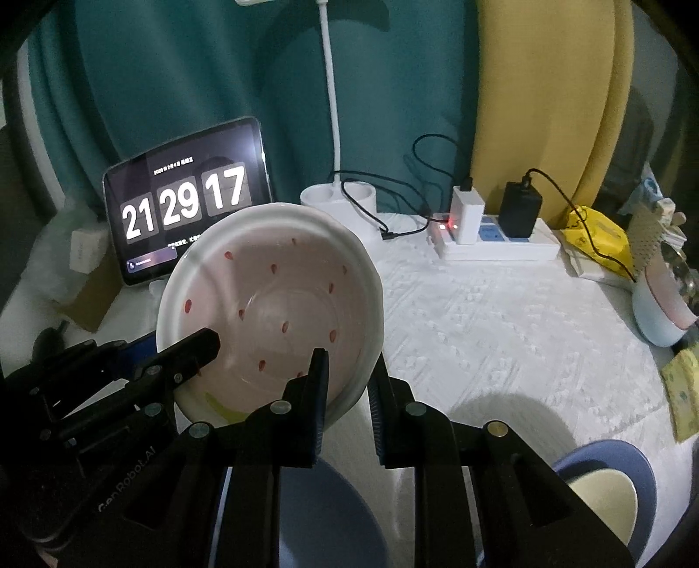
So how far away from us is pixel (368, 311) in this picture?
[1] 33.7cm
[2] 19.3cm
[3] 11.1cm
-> 3
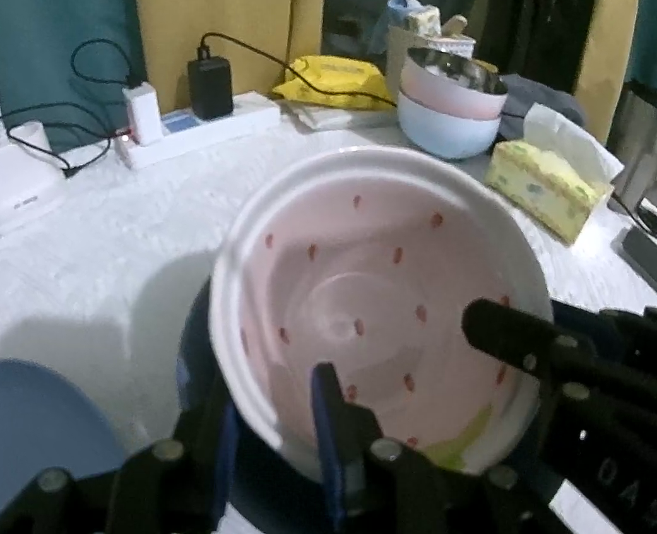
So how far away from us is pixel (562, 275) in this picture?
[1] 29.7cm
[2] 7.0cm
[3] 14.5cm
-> 1
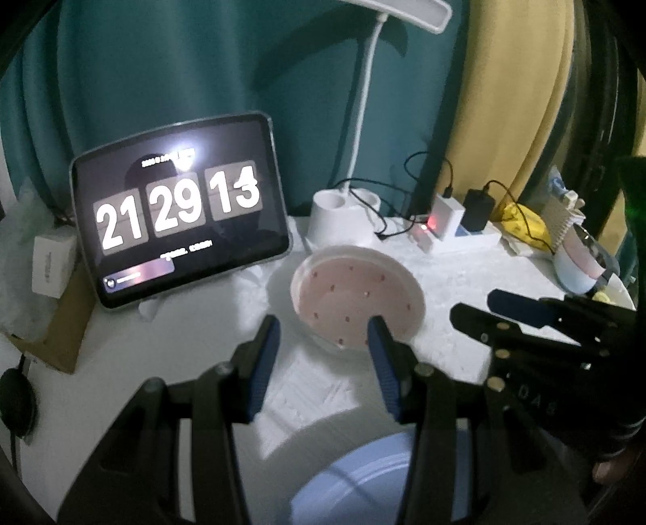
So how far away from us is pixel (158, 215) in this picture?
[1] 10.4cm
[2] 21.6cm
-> 2
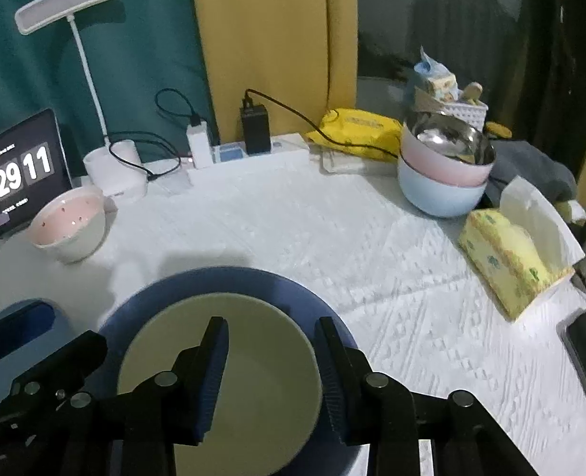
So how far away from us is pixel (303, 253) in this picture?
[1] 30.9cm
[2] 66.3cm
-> 1
